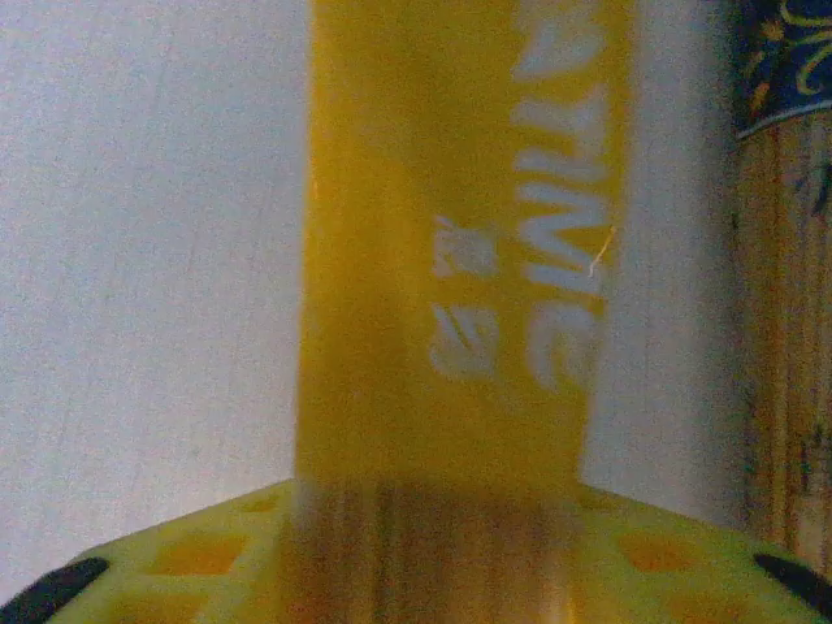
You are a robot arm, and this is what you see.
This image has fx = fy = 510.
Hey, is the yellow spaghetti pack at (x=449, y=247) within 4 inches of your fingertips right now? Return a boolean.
true
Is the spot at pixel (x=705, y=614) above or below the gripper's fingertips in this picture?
below
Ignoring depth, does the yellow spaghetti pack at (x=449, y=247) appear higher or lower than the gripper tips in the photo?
higher
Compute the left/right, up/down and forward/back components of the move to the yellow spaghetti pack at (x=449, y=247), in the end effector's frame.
0.3 inches right, 1.1 inches up, 2.4 inches forward
